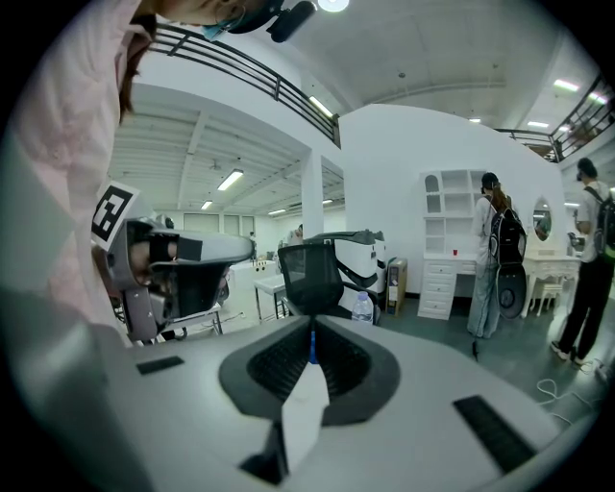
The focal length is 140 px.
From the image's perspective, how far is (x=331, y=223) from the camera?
205.20 inches

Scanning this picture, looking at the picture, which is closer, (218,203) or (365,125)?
(365,125)

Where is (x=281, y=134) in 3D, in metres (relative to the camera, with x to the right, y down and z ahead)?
(-0.411, -1.388, 1.541)

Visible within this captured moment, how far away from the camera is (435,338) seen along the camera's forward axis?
3.304ft

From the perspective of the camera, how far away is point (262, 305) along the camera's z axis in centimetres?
238.5

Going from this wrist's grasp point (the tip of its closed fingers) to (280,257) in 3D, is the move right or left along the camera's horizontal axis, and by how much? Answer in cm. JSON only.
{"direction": "left", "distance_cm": 22.4}

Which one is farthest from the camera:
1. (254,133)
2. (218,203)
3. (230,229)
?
(230,229)

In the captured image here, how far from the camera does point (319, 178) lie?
2008 mm

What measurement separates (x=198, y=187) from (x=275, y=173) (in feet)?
7.144

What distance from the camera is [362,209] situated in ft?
7.900

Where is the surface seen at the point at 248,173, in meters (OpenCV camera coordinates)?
(-1.490, -1.615, 2.945)

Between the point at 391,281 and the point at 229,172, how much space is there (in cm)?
362.3

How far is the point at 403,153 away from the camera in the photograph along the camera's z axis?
1.858 m

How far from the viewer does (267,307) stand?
2.315m

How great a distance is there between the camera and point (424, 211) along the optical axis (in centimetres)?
163.4

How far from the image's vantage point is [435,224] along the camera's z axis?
1.577m

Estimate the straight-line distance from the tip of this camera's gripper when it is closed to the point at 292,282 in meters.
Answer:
0.878

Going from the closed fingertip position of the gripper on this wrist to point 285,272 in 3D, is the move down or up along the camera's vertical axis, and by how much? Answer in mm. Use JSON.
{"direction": "down", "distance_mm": 138}

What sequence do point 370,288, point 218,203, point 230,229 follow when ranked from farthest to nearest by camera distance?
1. point 230,229
2. point 218,203
3. point 370,288

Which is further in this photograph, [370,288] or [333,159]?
[333,159]

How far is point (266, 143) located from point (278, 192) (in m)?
2.504

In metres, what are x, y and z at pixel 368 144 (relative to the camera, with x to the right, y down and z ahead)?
(0.985, -1.791, 2.209)

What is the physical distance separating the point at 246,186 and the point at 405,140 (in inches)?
153.12

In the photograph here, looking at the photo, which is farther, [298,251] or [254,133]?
[254,133]

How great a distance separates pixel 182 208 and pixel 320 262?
5980 mm

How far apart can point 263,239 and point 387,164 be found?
5.183m

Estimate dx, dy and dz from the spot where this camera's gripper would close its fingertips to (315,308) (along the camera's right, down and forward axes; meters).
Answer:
(0.022, 0.436, 0.926)
